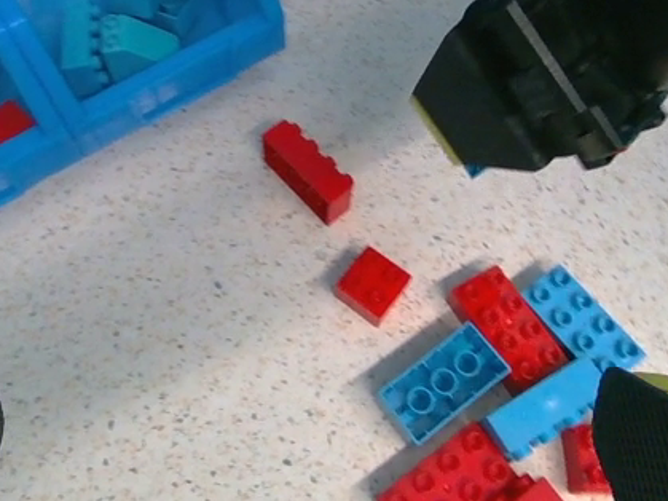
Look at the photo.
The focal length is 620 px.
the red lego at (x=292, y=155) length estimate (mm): 68
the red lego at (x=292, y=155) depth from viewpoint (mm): 377
